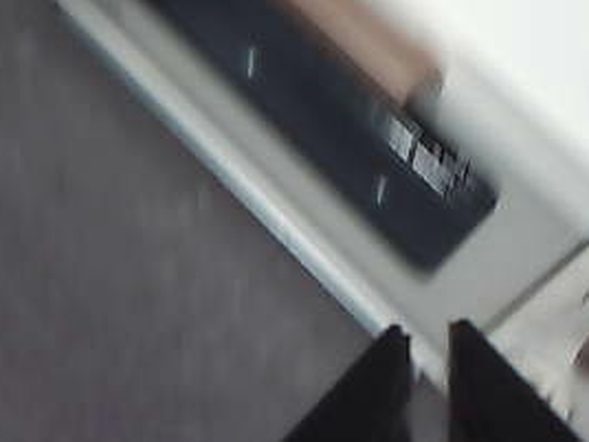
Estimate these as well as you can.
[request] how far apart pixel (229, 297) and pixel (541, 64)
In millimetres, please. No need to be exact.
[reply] 213 mm
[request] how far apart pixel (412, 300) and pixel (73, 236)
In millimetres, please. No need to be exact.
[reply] 163 mm
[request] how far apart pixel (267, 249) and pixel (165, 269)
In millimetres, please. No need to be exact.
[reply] 52 mm
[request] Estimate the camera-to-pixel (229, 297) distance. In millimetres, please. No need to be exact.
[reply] Roughly 494 mm from the viewpoint.
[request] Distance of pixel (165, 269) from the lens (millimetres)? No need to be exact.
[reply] 492 mm or so.
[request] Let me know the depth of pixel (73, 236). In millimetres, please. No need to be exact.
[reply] Depth: 487 mm.
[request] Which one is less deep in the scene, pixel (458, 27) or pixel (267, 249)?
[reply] Pixel (458, 27) is the nearer one.
